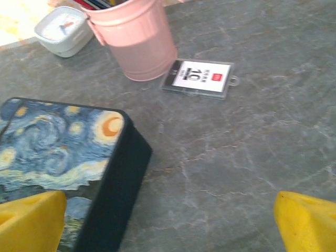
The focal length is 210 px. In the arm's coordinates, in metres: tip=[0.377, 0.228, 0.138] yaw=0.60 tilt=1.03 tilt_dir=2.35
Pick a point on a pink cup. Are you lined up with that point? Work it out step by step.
Pink cup: at (138, 42)
Where the gripper would land if lowered vertically: (206, 226)
Offset right in the picture ~ -0.056 m
Offset up in the picture ~ 0.197 m
Picture right, in the arm's axes = (cos(yaw), sin(yaw)) = (cos(0.60), sin(0.60)) = (0.825, 0.565)
Picture up, in the arm's axes = (-sin(yaw), cos(yaw)) = (-0.565, 0.825)
Move = offset right * picture right + offset up * picture up = -0.056 * (0.825, 0.565) + 0.197 * (-0.565, 0.825) = (-0.158, 0.131) m
Goal = tip + move = (0.377, 0.228) + (-0.158, 0.131) = (0.219, 0.359) m
Distance to move = sqrt((-0.158)**2 + 0.131**2) = 0.205 m
Lined up (within 0.02 m)? 0.205 >= 0.02, so no
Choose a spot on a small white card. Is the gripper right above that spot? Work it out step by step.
Small white card: at (197, 79)
Where the gripper would land if lowered vertically: (206, 226)
Offset right in the picture ~ 0.007 m, ignoring height (the point only appears left of the landing spot because of the viewpoint)
Offset up in the picture ~ 0.172 m
Picture right, in the arm's axes = (cos(yaw), sin(yaw)) = (cos(0.60), sin(0.60)) = (0.825, 0.565)
Picture up, in the arm's axes = (-sin(yaw), cos(yaw)) = (-0.565, 0.825)
Move = offset right * picture right + offset up * picture up = 0.007 * (0.825, 0.565) + 0.172 * (-0.565, 0.825) = (-0.091, 0.146) m
Goal = tip + move = (0.377, 0.228) + (-0.091, 0.146) = (0.286, 0.374) m
Distance to move = sqrt((-0.091)**2 + 0.146**2) = 0.172 m
Lined up (within 0.02 m)? 0.172 >= 0.02, so no
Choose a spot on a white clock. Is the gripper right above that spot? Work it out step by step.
White clock: at (63, 29)
Where the gripper would land if lowered vertically: (206, 226)
Offset right in the picture ~ -0.229 m
Offset up in the picture ~ 0.331 m
Picture right, in the arm's axes = (cos(yaw), sin(yaw)) = (cos(0.60), sin(0.60)) = (0.825, 0.565)
Picture up, in the arm's axes = (-sin(yaw), cos(yaw)) = (-0.565, 0.825)
Move = offset right * picture right + offset up * picture up = -0.229 * (0.825, 0.565) + 0.331 * (-0.565, 0.825) = (-0.376, 0.144) m
Goal = tip + move = (0.377, 0.228) + (-0.376, 0.144) = (0.001, 0.372) m
Distance to move = sqrt((-0.376)**2 + 0.144**2) = 0.403 m
Lined up (within 0.02 m)? 0.403 >= 0.02, so no
